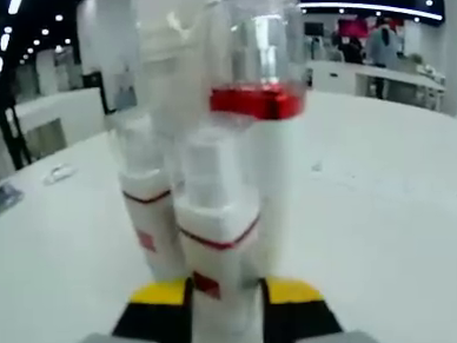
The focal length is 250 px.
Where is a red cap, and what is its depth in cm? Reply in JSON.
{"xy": [267, 101], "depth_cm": 8.2}
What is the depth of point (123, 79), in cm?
382.8
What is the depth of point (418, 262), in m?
0.143
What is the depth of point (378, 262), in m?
0.155
